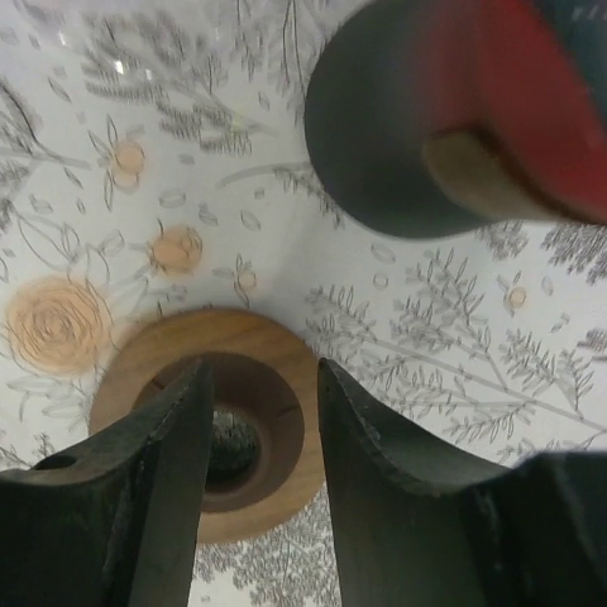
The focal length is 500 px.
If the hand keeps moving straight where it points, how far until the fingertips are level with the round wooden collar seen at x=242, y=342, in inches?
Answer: 1.2
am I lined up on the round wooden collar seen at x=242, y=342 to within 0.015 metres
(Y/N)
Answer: N.
